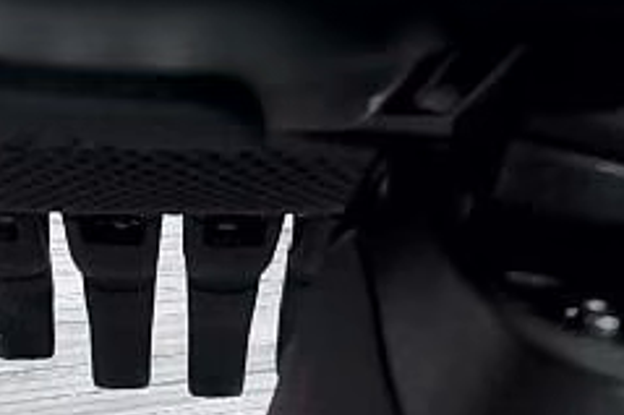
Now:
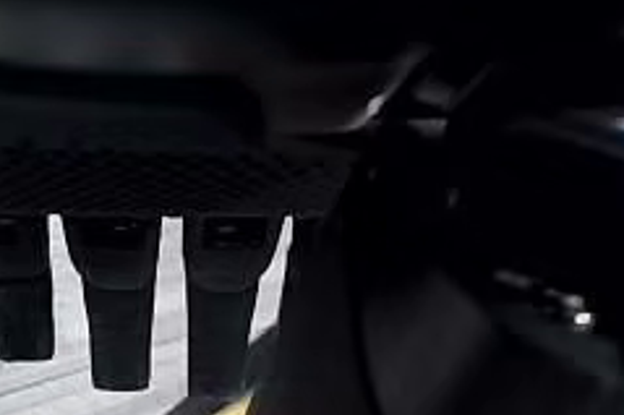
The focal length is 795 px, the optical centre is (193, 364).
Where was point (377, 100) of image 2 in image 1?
on the gripper
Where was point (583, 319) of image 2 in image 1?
on the gripper
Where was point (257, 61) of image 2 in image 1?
on the gripper
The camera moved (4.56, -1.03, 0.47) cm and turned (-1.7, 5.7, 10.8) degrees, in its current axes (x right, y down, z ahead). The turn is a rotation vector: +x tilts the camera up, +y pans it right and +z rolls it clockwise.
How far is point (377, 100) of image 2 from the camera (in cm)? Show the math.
Same point in image 1: it moves with the camera, so can't triangulate
Depth: about 5.7 cm
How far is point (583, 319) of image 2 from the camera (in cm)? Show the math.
Same point in image 1: it moves with the camera, so can't triangulate
Depth: about 5.0 cm
